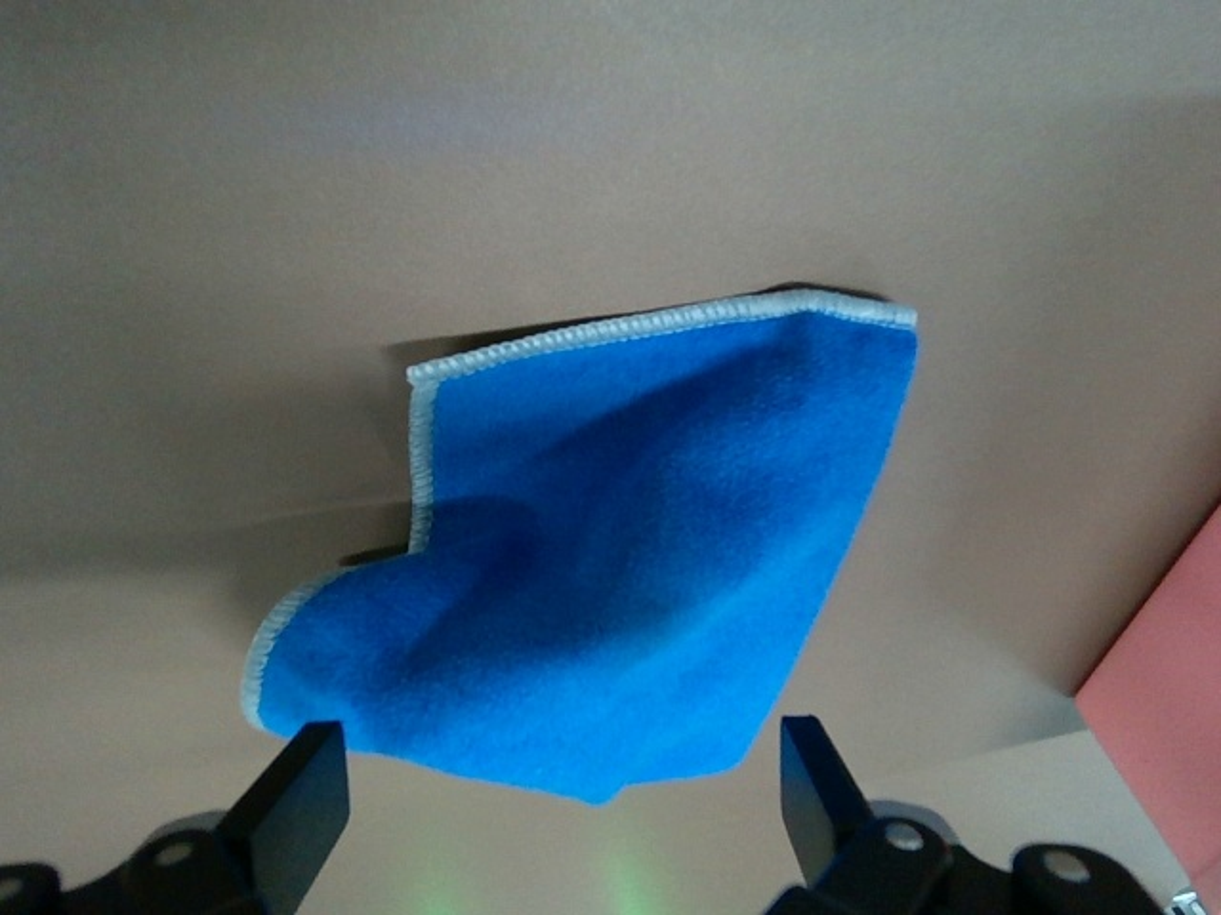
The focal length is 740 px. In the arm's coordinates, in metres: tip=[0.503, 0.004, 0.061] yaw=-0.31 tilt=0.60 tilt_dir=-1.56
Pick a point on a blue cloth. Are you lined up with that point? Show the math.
Blue cloth: pixel (641, 487)
Going straight down, the gripper lands at: (557, 681)
Offset right in the image ≈ 0.028 m
Offset up in the image ≈ 0.029 m
Image right, in the arm's axes = (cos(yaw), sin(yaw)) = (cos(-0.31), sin(-0.31)) = (0.952, -0.305)
Image up, in the arm's axes = (-sin(yaw), cos(yaw)) = (0.305, 0.952)
Move = offset right × image right + offset up × image up = 0.028 × (0.952, -0.305) + 0.029 × (0.305, 0.952) = (0.036, 0.019) m
New position = tip + move = (0.503, 0.004) + (0.036, 0.019) = (0.539, 0.023) m
Length of the move = √(0.036² + 0.019²) = 0.041 m
Lined up (within 0.02 m)? 0.041 ≥ 0.02, so no
